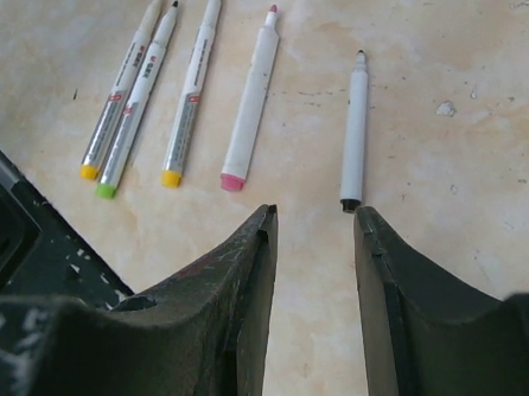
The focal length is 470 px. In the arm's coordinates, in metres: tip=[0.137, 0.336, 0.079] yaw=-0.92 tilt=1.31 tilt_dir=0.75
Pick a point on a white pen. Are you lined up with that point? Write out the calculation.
White pen: at (153, 61)
Where the gripper would land, going straight down: (371, 266)
Gap right in the picture ~ -0.129 m
Gap up in the picture ~ 0.131 m
Picture right, in the arm's axes = (cos(yaw), sin(yaw)) = (cos(-0.92), sin(-0.92)) = (0.606, -0.796)
Picture up, in the arm's axes = (-sin(yaw), cos(yaw)) = (0.796, 0.606)
Move = gap right * picture right + gap up * picture up = -0.129 * (0.606, -0.796) + 0.131 * (0.796, 0.606) = (0.026, 0.182) m
Target = tip + move = (0.137, 0.336) + (0.026, 0.182) = (0.163, 0.518) m
Distance to move = sqrt(0.026**2 + 0.182**2) = 0.184 m
Lined up (within 0.02 m)? 0.184 >= 0.02, so no
